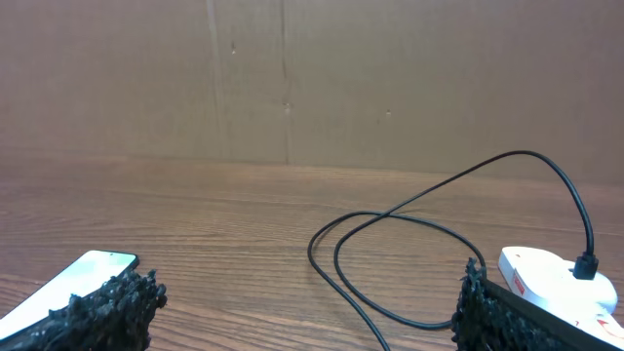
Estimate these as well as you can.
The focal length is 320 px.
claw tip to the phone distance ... 38cm
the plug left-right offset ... right: 23cm
